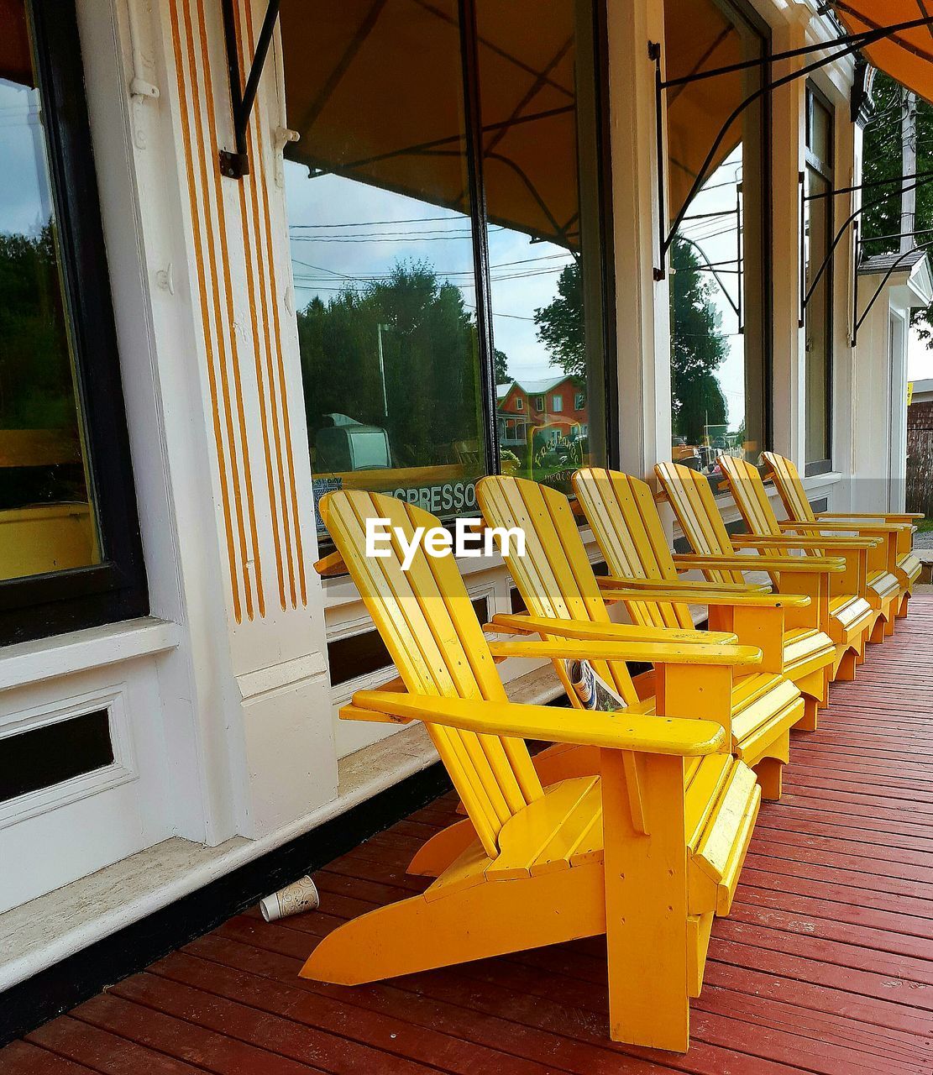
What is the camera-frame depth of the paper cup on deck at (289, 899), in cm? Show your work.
Edges: (261, 914), (317, 889)
Real size parallel to the image plane ≈ 14.5 cm
Apparent size = √((317 - 261)² + (914 - 889)²) = 61 px
Focal length ≈ 810 px
Depth = focal length · real size / apparent size = 810 · 14.5 / 61 = 192.5 cm
